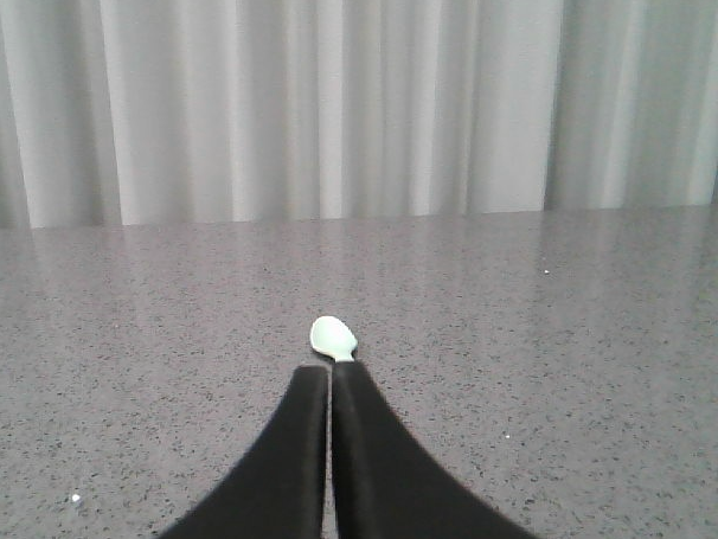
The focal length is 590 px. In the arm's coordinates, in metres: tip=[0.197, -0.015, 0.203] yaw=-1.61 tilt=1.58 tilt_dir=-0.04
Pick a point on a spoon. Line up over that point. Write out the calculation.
Spoon: pixel (332, 339)
Going straight down, the gripper lands: below the picture
Offset right in the picture ≈ 0.009 m
Offset up in the picture ≈ 0.264 m
Picture right, in the arm's axes = (cos(yaw), sin(yaw)) = (cos(-1.61), sin(-1.61)) = (-0.039, -0.999)
Picture up, in the arm's axes = (-sin(yaw), cos(yaw)) = (0.999, -0.039)
Move = offset right × picture right + offset up × picture up = 0.009 × (-0.039, -0.999) + 0.264 × (0.999, -0.039) = (0.263, -0.019) m
Target = tip + move = (0.197, -0.015) + (0.263, -0.019) = (0.460, -0.034) m
Distance to move = √(0.263² + (-0.019)²) = 0.264 m
Lined up already (within 0.02 m)? 0.264 ≥ 0.02, so no
